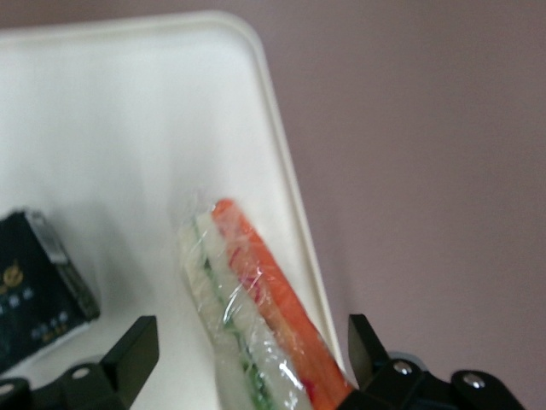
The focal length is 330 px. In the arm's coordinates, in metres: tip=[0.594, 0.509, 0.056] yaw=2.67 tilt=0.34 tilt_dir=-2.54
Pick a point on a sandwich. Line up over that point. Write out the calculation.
Sandwich: pixel (247, 300)
Where the gripper would land: (250, 308)
Gap right in the image ≈ -0.001 m
Gap up in the image ≈ 0.005 m
Image right, in the arm's axes = (cos(yaw), sin(yaw)) = (cos(2.67), sin(2.67)) = (-0.891, 0.454)
Image up, in the arm's axes = (-sin(yaw), cos(yaw)) = (-0.454, -0.891)
Move = gap right × image right + gap up × image up = -0.001 × (-0.891, 0.454) + 0.005 × (-0.454, -0.891) = (-0.001, -0.005) m
Goal = tip + move = (0.594, 0.509) + (-0.001, -0.005) = (0.593, 0.504) m
Distance to move = √((-0.001)² + (-0.005)²) = 0.005 m
Lined up before moving (within 0.02 m)? 0.005 < 0.02, so yes
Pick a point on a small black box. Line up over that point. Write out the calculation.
Small black box: pixel (38, 283)
Where the gripper would land: (250, 308)
Gap right in the image ≈ -0.115 m
Gap up in the image ≈ 0.018 m
Image right, in the arm's axes = (cos(yaw), sin(yaw)) = (cos(2.67), sin(2.67)) = (-0.891, 0.454)
Image up, in the arm's axes = (-sin(yaw), cos(yaw)) = (-0.454, -0.891)
Move = gap right × image right + gap up × image up = -0.115 × (-0.891, 0.454) + 0.018 × (-0.454, -0.891) = (0.094, -0.068) m
Goal = tip + move = (0.594, 0.509) + (0.094, -0.068) = (0.688, 0.441) m
Distance to move = √(0.094² + (-0.068)²) = 0.116 m
Lined up before moving (within 0.02 m)? 0.116 ≥ 0.02, so no
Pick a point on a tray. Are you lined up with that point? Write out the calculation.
Tray: pixel (128, 128)
Where the gripper would land: (250, 308)
Gap right in the image ≈ -0.081 m
Gap up in the image ≈ 0.119 m
Image right, in the arm's axes = (cos(yaw), sin(yaw)) = (cos(2.67), sin(2.67)) = (-0.891, 0.454)
Image up, in the arm's axes = (-sin(yaw), cos(yaw)) = (-0.454, -0.891)
Move = gap right × image right + gap up × image up = -0.081 × (-0.891, 0.454) + 0.119 × (-0.454, -0.891) = (0.018, -0.143) m
Goal = tip + move = (0.594, 0.509) + (0.018, -0.143) = (0.612, 0.366) m
Distance to move = √(0.018² + (-0.143)²) = 0.144 m
Lined up (within 0.02 m)? 0.144 ≥ 0.02, so no
